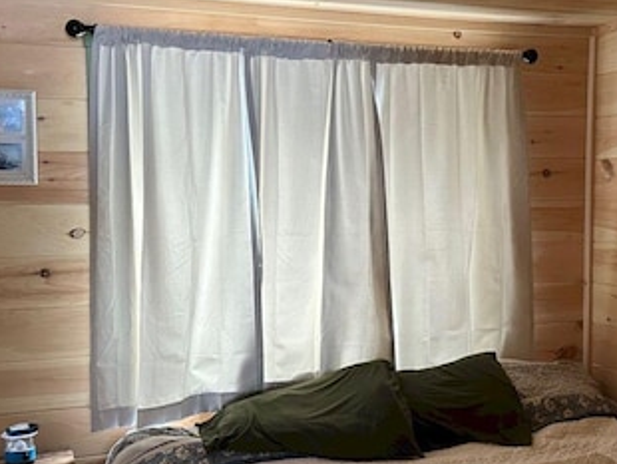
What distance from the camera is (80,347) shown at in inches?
117

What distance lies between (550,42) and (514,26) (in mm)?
164

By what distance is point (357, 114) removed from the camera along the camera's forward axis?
314 centimetres

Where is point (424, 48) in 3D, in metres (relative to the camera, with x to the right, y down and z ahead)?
(0.44, -0.68, 3.23)

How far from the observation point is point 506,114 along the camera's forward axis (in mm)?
3281

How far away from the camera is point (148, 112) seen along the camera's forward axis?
9.65ft

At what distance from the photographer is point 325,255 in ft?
10.2

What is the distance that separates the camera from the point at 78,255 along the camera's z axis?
2965 millimetres

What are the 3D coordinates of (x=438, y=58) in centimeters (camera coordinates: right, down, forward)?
(49, -64, 322)

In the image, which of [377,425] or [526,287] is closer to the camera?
[377,425]

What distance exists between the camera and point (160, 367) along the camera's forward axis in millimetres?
2967

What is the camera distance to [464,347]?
3283mm

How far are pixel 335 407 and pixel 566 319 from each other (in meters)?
1.17

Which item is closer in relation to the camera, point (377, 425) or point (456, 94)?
point (377, 425)

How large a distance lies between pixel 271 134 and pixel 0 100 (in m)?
0.86

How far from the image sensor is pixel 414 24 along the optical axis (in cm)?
325

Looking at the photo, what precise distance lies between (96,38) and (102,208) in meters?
0.54

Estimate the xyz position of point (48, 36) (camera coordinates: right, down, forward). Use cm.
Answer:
(-82, -62, 291)

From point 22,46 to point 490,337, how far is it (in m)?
1.93

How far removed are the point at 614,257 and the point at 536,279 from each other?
12.6 inches

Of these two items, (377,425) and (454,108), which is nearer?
(377,425)
